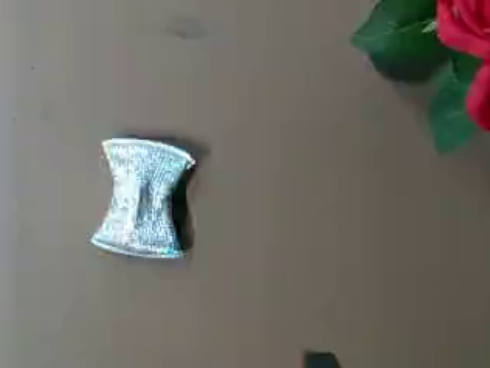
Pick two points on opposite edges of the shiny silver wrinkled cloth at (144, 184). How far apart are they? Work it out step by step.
True span: about 11.7 cm
Edge pixels: (136, 255), (150, 141)
Span in the image = sqrt((150 - 136)^2 + (255 - 141)^2) = 115 px
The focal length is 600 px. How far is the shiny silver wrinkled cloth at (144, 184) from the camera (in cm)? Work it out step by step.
Distance = focal length * true span / span in the image = 600 * 11.7 / 115 = 61.0 cm
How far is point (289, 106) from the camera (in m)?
0.609
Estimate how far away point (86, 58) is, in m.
0.608
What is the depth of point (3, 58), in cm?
60.9
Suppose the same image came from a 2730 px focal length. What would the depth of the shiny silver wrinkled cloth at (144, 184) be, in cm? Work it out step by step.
Distance = focal length * true span / span in the image = 2730 * 11.7 / 115 = 277.7 cm
